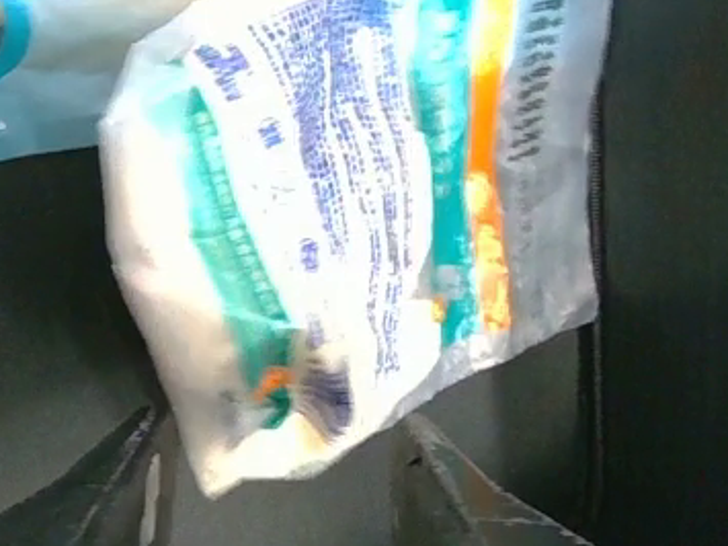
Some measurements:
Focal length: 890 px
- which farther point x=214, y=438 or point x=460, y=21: point x=460, y=21
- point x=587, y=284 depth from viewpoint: 21.3 cm
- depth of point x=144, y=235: 12.4 cm
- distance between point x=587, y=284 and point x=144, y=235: 12.2 cm
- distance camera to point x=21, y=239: 14.8 cm
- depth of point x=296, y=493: 19.6 cm
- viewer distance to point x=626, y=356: 21.6 cm
